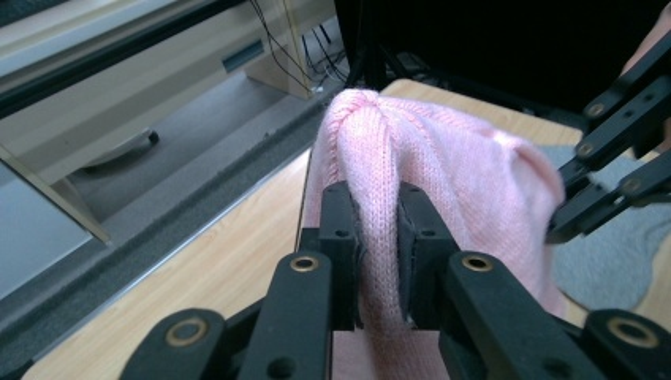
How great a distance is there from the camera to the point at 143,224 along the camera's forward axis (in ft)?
4.666

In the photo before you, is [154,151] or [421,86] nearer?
[421,86]

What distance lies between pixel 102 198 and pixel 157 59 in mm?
744

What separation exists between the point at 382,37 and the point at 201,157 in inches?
40.13

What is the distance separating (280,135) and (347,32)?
58.9 centimetres

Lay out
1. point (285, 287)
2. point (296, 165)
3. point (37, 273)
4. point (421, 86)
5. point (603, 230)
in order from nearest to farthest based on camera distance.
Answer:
point (285, 287)
point (603, 230)
point (296, 165)
point (421, 86)
point (37, 273)

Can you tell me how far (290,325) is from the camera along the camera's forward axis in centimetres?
5.5

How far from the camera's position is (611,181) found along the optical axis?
472 mm

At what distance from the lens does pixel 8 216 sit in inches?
43.60

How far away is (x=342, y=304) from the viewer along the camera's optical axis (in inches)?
3.14

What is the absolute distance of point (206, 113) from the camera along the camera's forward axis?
1.920 meters

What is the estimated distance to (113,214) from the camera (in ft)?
4.897

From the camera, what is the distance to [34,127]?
3.552ft

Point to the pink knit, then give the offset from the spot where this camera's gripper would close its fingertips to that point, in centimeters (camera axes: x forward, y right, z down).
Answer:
[443,182], offset (0.1, 2.6, -1.0)

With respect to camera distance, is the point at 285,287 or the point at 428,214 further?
the point at 428,214

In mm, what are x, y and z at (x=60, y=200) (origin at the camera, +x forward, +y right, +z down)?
(1208, -977, 36)

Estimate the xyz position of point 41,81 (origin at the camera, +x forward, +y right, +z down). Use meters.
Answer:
(0.782, -0.676, -0.249)

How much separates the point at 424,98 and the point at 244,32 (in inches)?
42.30
